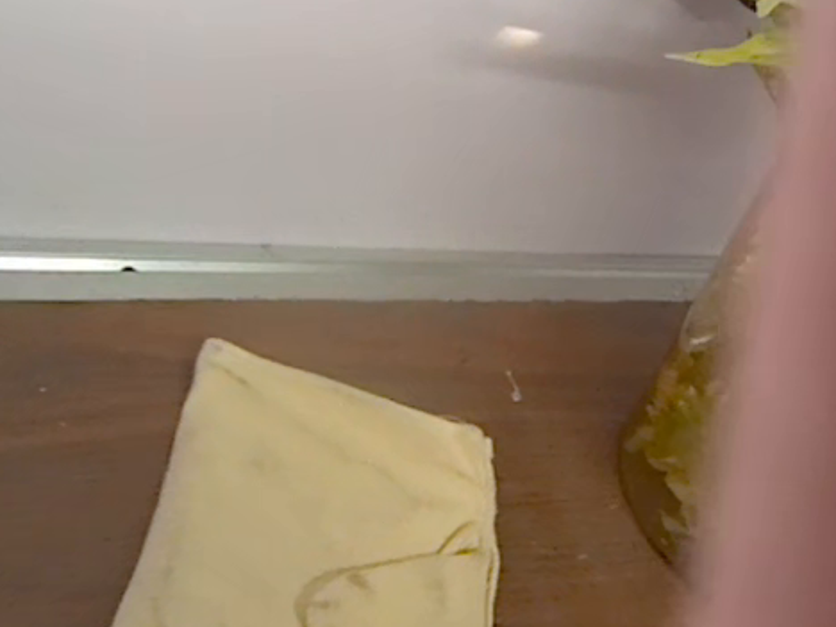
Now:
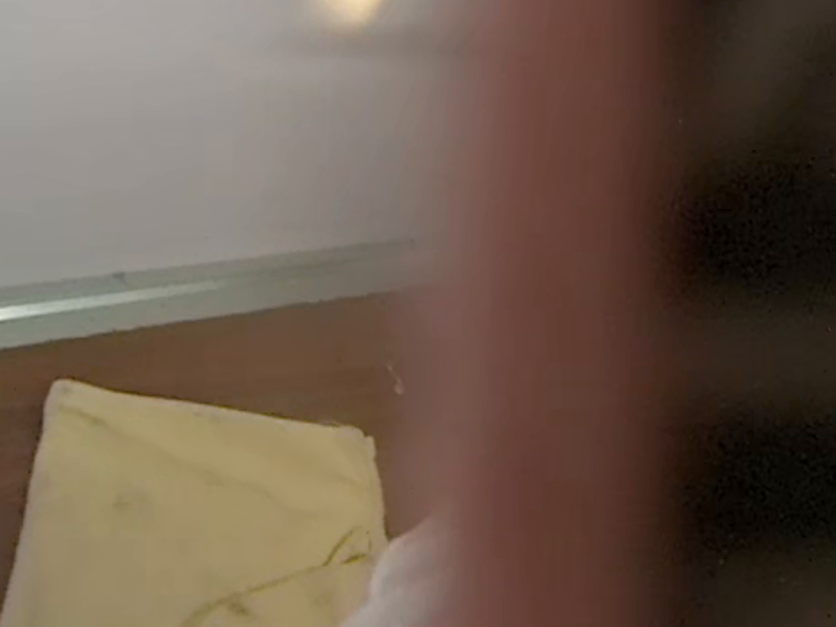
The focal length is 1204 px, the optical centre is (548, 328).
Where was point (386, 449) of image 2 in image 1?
[506, 449]
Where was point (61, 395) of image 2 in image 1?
[212, 352]
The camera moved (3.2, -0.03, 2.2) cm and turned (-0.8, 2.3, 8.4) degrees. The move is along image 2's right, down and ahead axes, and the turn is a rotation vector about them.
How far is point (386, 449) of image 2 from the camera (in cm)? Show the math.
Same point in image 1: (506, 449)
Lens distortion: small, but non-square pixels can throw off triangulation
Depth by eye ≈ 52.8 cm
